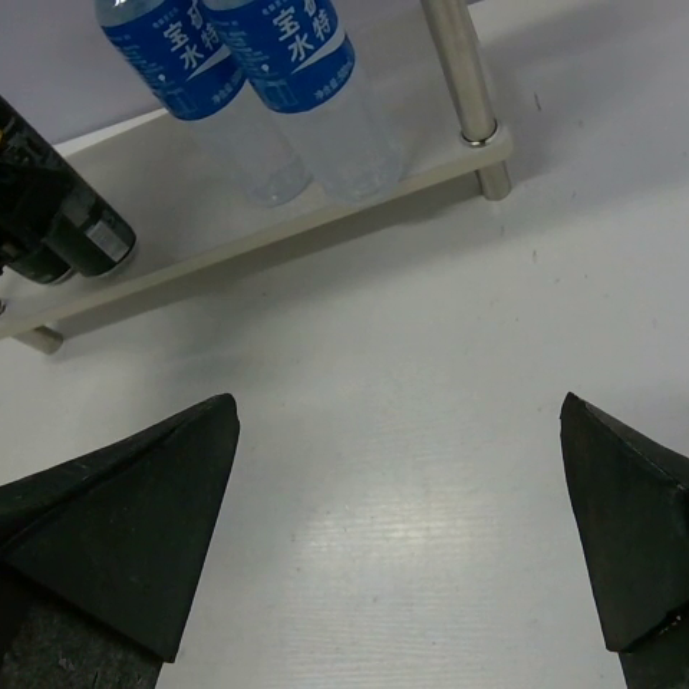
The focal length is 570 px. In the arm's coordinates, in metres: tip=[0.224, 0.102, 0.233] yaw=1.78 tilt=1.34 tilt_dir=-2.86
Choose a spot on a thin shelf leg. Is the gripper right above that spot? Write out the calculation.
Thin shelf leg: pixel (462, 72)
Where the gripper would land: (532, 527)
Error right in the image ≈ -0.002 m
Error up in the image ≈ 0.263 m
Image right, in the arm's axes = (cos(yaw), sin(yaw)) = (cos(1.78), sin(1.78)) = (-0.208, 0.978)
Image up, in the arm's axes = (-sin(yaw), cos(yaw)) = (-0.978, -0.208)
Move = error right × image right + error up × image up = -0.002 × (-0.208, 0.978) + 0.263 × (-0.978, -0.208) = (-0.257, -0.057) m
New position = tip + move = (0.224, 0.102) + (-0.257, -0.057) = (-0.033, 0.045) m
Length of the move = √((-0.257)² + (-0.057)²) = 0.263 m
Lined up (within 0.02 m)? 0.263 ≥ 0.02, so no
